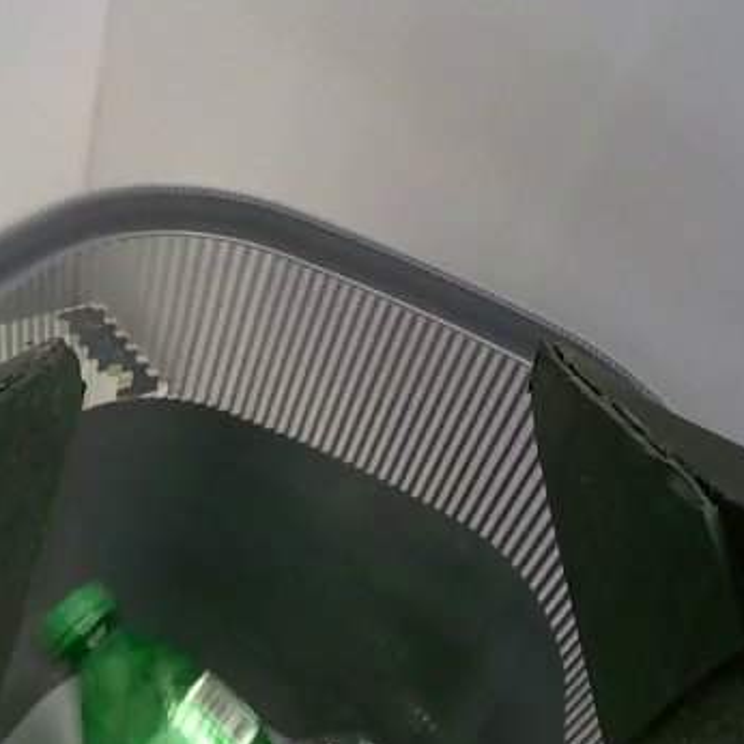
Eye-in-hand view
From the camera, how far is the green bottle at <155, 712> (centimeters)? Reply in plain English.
The camera sees the green bottle at <155, 712> at a depth of 33.0 cm.

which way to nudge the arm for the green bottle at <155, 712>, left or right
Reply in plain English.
Relative to my fingers, the green bottle at <155, 712> is on my left.

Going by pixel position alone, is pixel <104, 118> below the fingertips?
No.

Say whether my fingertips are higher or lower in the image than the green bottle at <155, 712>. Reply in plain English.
In the image, the fingertips appear higher than the green bottle at <155, 712>.

